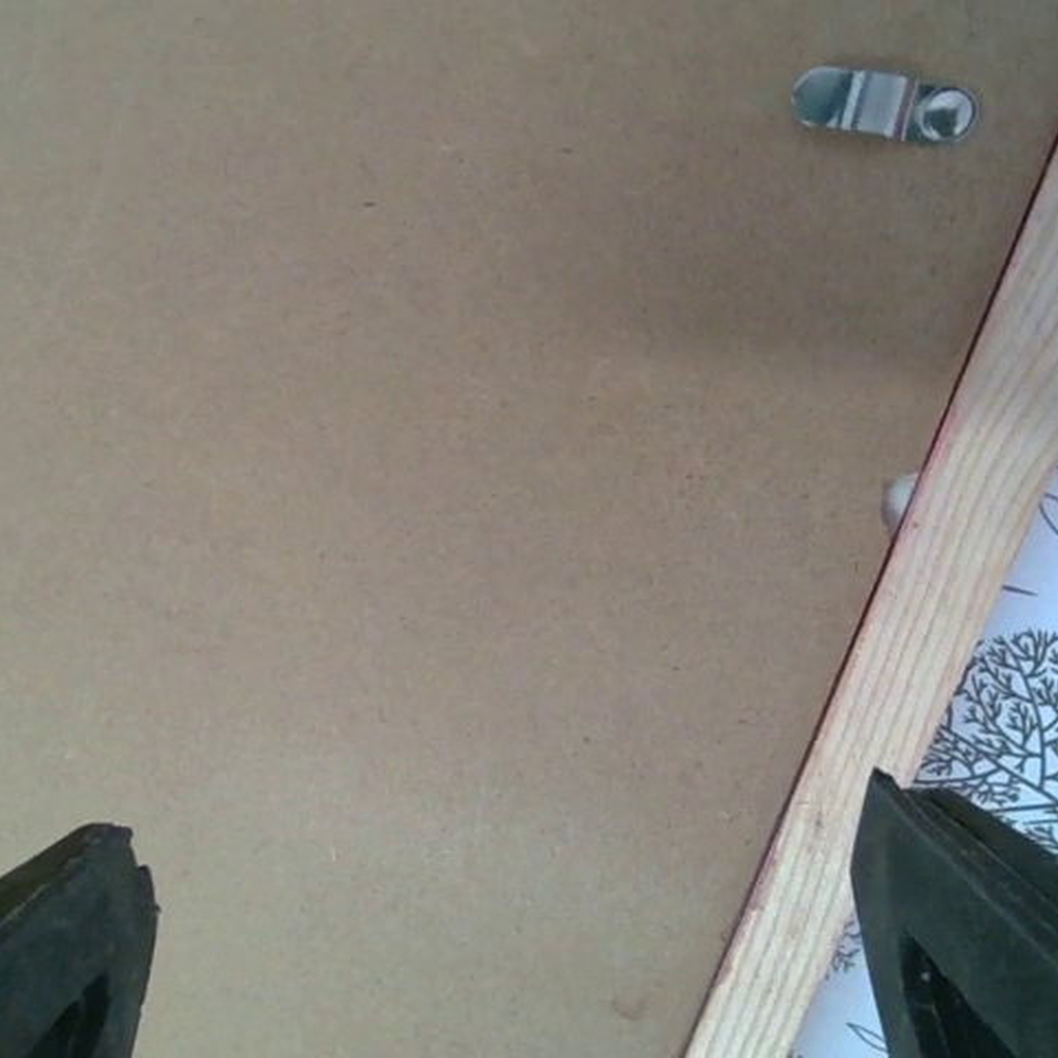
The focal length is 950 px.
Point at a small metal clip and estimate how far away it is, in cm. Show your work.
Location: (860, 100)
Endpoints: (794, 90), (974, 120)
Apparent size = √((974 - 794)² + (120 - 90)²) = 182 px
Real size ≈ 2.5 cm
Depth = focal length · real size / apparent size = 950 · 2.5 / 182 = 13.0 cm
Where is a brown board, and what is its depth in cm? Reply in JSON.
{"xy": [333, 358], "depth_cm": 17.6}
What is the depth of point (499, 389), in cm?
16.4
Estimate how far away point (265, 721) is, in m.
0.196
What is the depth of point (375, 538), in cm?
17.9
